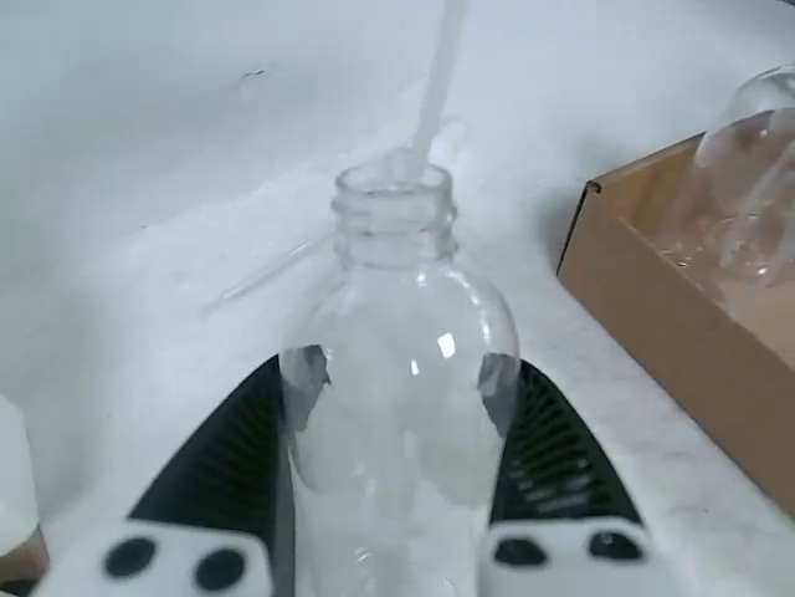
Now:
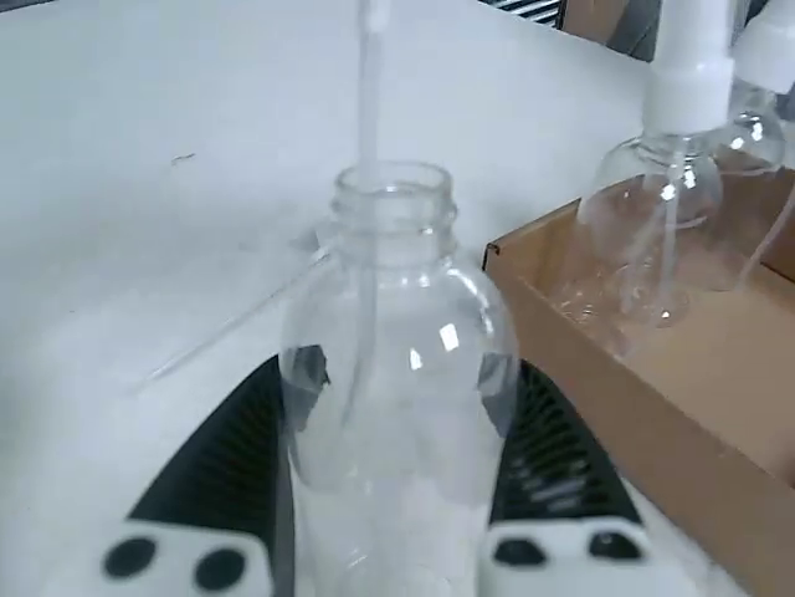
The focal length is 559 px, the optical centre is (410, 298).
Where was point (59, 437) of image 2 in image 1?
[132, 352]
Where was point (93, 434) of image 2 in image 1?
[166, 352]
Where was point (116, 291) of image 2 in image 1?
[187, 210]
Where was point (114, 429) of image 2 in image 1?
[187, 349]
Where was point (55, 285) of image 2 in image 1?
[127, 200]
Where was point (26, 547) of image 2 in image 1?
[100, 459]
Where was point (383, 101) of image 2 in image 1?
[463, 22]
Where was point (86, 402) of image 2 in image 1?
[159, 319]
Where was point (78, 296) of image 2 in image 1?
[150, 213]
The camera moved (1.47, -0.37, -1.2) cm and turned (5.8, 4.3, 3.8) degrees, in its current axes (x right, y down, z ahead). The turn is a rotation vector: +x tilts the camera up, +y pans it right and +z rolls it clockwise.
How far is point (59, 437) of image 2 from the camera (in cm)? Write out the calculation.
Same point in image 1: (132, 352)
Lens distortion: small
With the camera's turn undone = (132, 352) rotated by (-5.8, -4.3, -3.8) degrees = (79, 434)
Shift in x = 79 - 59 = 20 px
Pixels from centre = 79 - 410 = -331 px
Depth = (focal length * move right - pixels from centre * move ahead) / shift = (559 * 1.47 - (-331) * (-1.2)) / 20 = (821.73 - 397.2) / 20 = 424.53 / 20 = 21.2 cm
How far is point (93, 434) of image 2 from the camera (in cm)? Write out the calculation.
Same point in image 1: (166, 352)
Lens distortion: small
With the camera's turn undone = (166, 352) rotated by (-5.8, -4.3, -3.8) degrees = (116, 431)
Shift in x = 116 - 93 = 23 px
Pixels from centre = 116 - 410 = -294 px
Depth = (focal length * move right - pixels from centre * move ahead) / shift = (559 * 1.47 - (-294) * (-1.2)) / 23 = (821.73 - 352.8) / 23 = 468.93 / 23 = 20.4 cm
